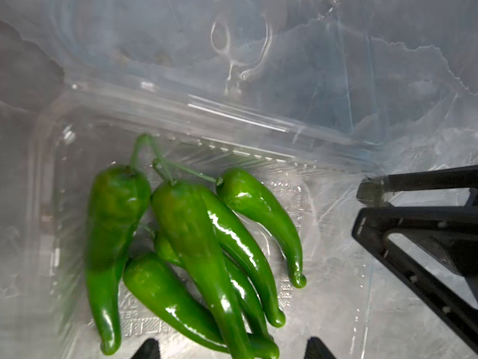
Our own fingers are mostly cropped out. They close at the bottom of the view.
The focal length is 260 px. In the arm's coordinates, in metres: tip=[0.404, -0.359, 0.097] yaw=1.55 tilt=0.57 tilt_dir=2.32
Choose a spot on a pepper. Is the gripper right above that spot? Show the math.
Pepper: at (243, 194)
Where the gripper would land: (201, 304)
Error right in the image ≈ 0.027 m
Error up in the image ≈ 0.053 m
Image right, in the arm's axes = (cos(yaw), sin(yaw)) = (cos(1.55), sin(1.55)) = (0.021, 1.000)
Image up, in the arm's axes = (-sin(yaw), cos(yaw)) = (-1.000, 0.021)
Move = error right × image right + error up × image up = 0.027 × (0.021, 1.000) + 0.053 × (-1.000, 0.021) = (-0.052, 0.028) m
Goal = tip + move = (0.404, -0.359) + (-0.052, 0.028) = (0.352, -0.331) m
Length of the move = √((-0.052)² + 0.028²) = 0.059 m
Lined up (within 0.02 m)? 0.059 ≥ 0.02, so no
